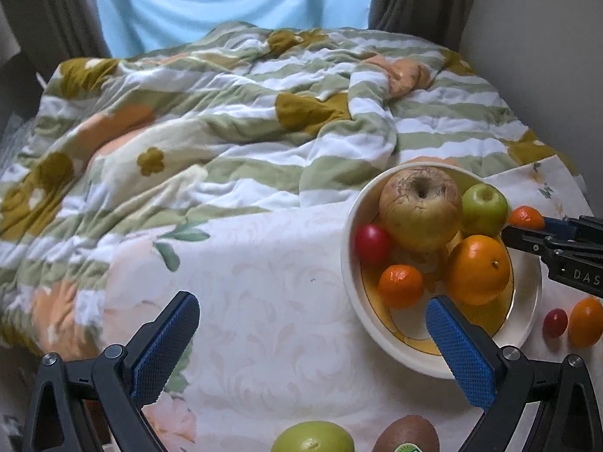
If you cropped rows off the top of the photo one at a time, which of the orange at (477, 277) or the green apple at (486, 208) would disappear first?
=> the green apple
Someone faces the lens and wants the small red fruit at (372, 241). Starting from the orange at (477, 277), which way should they reach, their right or left?
=> right
If I tell you to grab whichever is farther left in the image, which do you take, the small red fruit at (372, 241) or the green apple?
=> the small red fruit
With x growing to the right, is centre_x minus the orange at (477, 277)'s x less than zero?
=> yes
In which direction, left or right, would the brown kiwi travel across the frame if it were taken away from the middle?
=> right
Viewing this photo on a small screen that starts at the top and scrolls down, which of the brown kiwi or the orange at (477, 277) comes into view first?
=> the orange
